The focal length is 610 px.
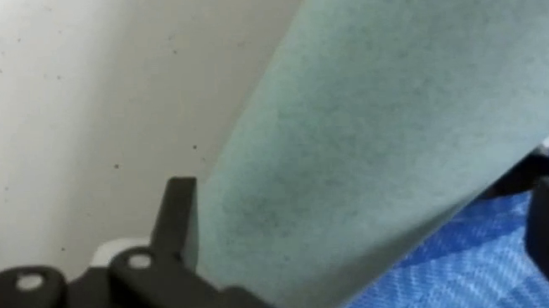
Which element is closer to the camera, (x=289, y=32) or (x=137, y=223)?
(x=289, y=32)

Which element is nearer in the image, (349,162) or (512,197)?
(349,162)

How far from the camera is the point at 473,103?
0.473 feet

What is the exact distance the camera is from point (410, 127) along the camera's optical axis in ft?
0.486

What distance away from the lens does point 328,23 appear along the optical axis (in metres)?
0.155

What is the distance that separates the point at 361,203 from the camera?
0.521 ft

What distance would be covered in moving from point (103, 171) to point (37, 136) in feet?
0.084

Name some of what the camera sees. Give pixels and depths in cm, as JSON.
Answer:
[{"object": "cup", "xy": [421, 74], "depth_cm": 14.3}]

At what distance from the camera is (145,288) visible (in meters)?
0.107

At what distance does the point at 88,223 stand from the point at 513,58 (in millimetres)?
151

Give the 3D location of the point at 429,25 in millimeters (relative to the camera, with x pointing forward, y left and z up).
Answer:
(140, -35, 29)

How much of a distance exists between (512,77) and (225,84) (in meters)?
0.101

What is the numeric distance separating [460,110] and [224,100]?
92 millimetres

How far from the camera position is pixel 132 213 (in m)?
0.220

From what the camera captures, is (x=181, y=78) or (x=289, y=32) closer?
(x=289, y=32)

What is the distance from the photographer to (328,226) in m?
0.163

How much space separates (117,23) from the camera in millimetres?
201

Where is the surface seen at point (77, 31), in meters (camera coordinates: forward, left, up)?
(0.199, 0.065, 0.041)
